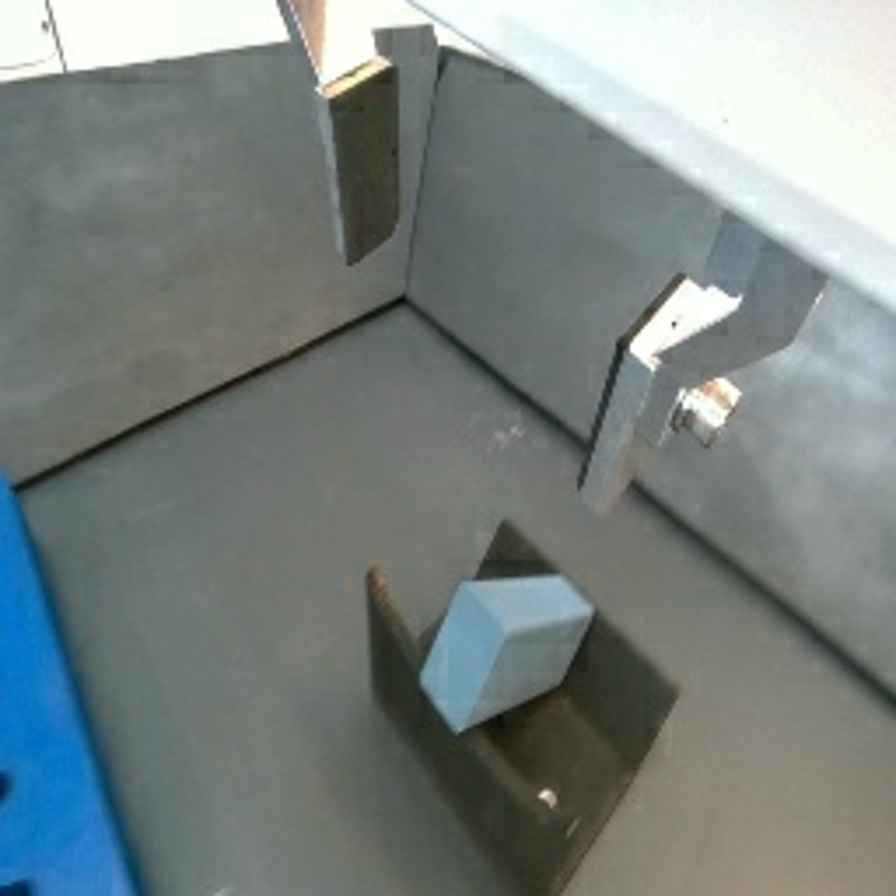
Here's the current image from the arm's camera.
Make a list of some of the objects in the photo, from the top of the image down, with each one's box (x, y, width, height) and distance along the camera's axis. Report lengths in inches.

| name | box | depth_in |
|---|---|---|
| dark metal bracket | [368, 522, 311, 374] | 10.7 |
| light blue block | [420, 574, 175, 158] | 8.5 |

